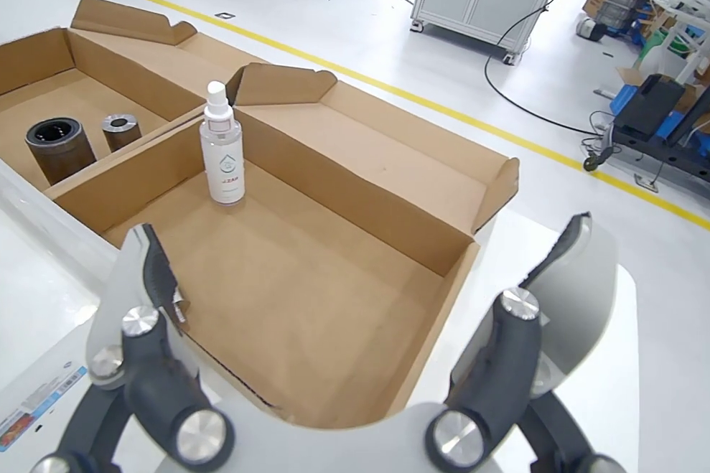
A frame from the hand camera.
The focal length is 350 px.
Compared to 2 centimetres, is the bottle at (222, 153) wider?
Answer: yes
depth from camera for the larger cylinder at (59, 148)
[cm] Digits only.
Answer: 33.4
